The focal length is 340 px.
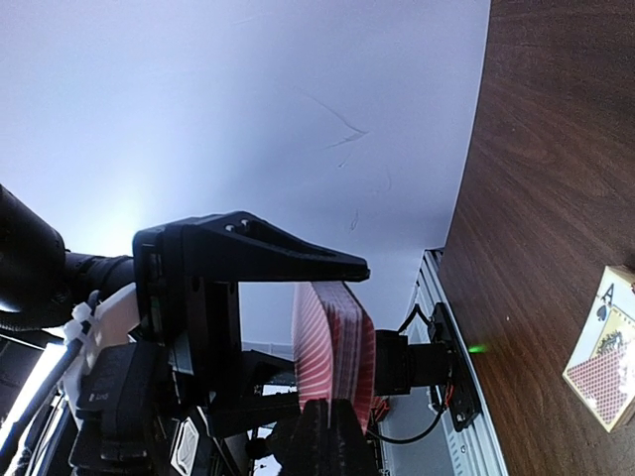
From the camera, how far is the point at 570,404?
0.197 metres

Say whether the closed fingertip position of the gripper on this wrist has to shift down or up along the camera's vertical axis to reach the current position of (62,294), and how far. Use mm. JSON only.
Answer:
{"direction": "up", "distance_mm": 23}

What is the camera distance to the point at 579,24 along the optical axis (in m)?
0.180

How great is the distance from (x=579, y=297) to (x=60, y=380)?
310mm

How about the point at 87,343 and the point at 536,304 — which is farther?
the point at 536,304

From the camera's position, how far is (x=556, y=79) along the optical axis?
0.227 metres

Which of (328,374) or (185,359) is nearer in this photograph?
(328,374)

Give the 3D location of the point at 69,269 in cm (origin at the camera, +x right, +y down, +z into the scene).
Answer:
(-14.3, 1.9, 15.3)

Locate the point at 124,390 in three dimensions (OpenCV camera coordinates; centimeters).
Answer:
(-5.4, 4.3, 7.5)

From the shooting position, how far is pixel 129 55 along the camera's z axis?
39.7 centimetres

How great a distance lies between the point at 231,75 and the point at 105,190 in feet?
1.034

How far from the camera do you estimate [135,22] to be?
372mm

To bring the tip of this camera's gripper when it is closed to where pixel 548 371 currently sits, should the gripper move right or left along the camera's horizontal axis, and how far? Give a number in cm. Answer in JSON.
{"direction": "right", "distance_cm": 19.8}

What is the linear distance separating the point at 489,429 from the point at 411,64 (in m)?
0.481

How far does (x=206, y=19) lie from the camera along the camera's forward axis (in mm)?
381

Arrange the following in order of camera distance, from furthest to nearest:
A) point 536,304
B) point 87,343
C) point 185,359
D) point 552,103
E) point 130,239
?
1. point 130,239
2. point 536,304
3. point 552,103
4. point 185,359
5. point 87,343

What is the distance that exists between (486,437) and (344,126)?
45.8cm

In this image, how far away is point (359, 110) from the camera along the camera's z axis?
462 mm

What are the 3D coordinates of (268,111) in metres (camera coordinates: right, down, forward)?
(-0.078, -0.180, 0.462)

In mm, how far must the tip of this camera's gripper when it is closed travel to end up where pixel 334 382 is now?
15

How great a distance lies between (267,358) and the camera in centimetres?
19.1

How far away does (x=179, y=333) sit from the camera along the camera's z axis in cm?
13.3

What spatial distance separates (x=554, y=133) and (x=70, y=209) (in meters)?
0.767

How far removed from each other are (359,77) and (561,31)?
28.1cm

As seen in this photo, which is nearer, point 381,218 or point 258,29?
point 258,29

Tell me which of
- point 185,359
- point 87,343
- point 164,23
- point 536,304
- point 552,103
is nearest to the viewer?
point 87,343

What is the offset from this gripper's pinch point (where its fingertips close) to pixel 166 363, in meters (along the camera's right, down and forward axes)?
(-0.057, -0.009, 0.012)
